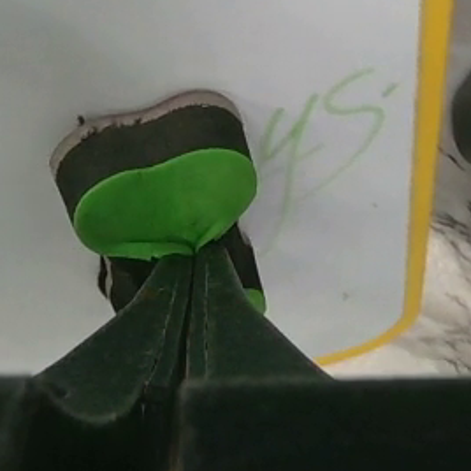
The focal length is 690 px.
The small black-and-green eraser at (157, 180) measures 36 millimetres across.
